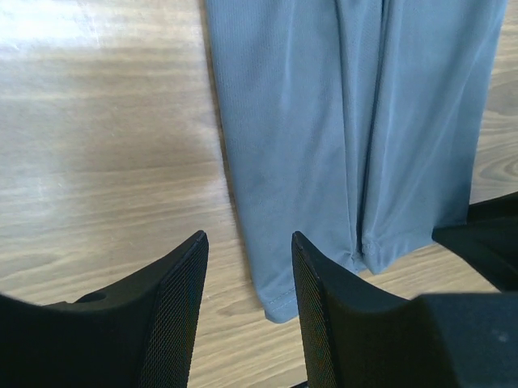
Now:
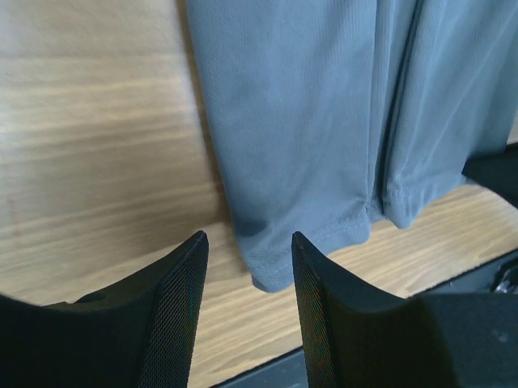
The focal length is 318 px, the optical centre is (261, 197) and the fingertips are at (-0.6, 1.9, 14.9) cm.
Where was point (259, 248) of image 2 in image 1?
[270, 287]
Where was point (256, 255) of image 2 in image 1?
[268, 293]
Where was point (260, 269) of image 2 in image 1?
[270, 304]
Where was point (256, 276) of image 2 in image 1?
[268, 310]
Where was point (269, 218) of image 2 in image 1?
[277, 265]
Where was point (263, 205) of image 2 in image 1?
[272, 255]
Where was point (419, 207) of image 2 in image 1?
[392, 258]
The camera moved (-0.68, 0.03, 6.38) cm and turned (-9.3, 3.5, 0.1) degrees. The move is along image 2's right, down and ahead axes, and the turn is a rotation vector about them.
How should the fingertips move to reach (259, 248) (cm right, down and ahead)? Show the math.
Match in image 1: (270, 287)
Lens distortion: small, but the parallax is too slight for a reliable depth
Depth by eye ≈ 16.5 cm
Right of the camera = (x − centre x) × depth ÷ focal length = (259 − 261) × 16.5 ÷ 318 = -0.1 cm
Down from the camera = (y − centre y) × depth ÷ focal length = (248 − 197) × 16.5 ÷ 318 = 2.6 cm
Offset = (right, down, depth) − fingertips = (-0.1, 2.6, 16.5) − (-0.6, 1.9, 14.9) = (0.5, 0.7, 1.6) cm
Would closing now pinch that exact spot? maybe
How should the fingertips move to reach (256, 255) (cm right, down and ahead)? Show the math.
Match in image 1: (268, 293)
Lens distortion: small
With the camera's turn undone = (268, 293) rotated by (9.3, -3.5, -0.1) degrees = (249, 239)
Disparity in y = 239 − 255 = -16 px
Pixels from centre = 239 − 197 = 42 px
Depth = (focal length × move down − pixels from centre × move ahead) ÷ disparity = (318 × 0.03 − 42 × 6.38) ÷ (-16) = (9.54 − 267.96) ÷ (-16) = -258.42 ÷ (-16) = 16.2 cm
Right of the camera = (x − centre x) × depth ÷ focal length = (256 − 261) × 16.2 ÷ 318 = -0.3 cm
Down from the camera = (y − centre y) × depth ÷ focal length = (255 − 197) × 16.2 ÷ 318 = 3.0 cm
Offset = (right, down, depth) − fingertips = (-0.3, 3.0, 16.2) − (-0.6, 1.9, 14.9) = (0.3, 1.1, 1.3) cm
Would closing now pinch that exact spot? maybe
